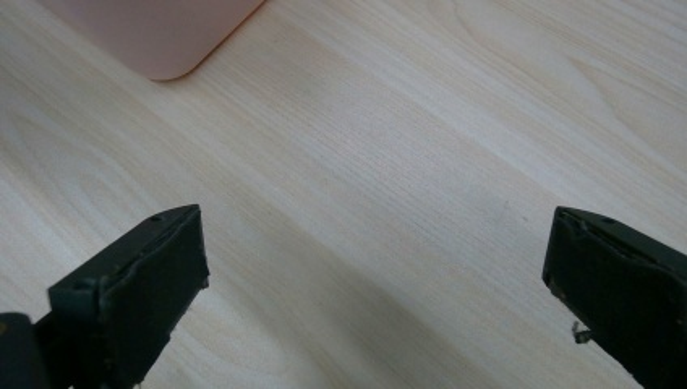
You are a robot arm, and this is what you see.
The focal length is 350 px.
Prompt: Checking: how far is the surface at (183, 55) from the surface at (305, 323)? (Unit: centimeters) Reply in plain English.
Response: They're about 14.2 centimeters apart.

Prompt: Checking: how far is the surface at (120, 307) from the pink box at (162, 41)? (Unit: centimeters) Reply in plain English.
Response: They're about 16.4 centimeters apart.

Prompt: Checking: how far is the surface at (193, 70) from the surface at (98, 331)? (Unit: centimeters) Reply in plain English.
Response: They're about 15.0 centimeters apart.

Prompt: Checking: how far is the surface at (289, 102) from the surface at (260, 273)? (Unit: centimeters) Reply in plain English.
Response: They're about 8.1 centimeters apart.

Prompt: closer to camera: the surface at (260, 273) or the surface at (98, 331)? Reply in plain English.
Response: Closer: the surface at (98, 331)

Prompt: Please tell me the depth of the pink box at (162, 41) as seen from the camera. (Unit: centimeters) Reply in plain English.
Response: It's 18.0 centimeters away.

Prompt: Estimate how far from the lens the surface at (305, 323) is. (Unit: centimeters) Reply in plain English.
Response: Estimated at 14.0 centimeters.

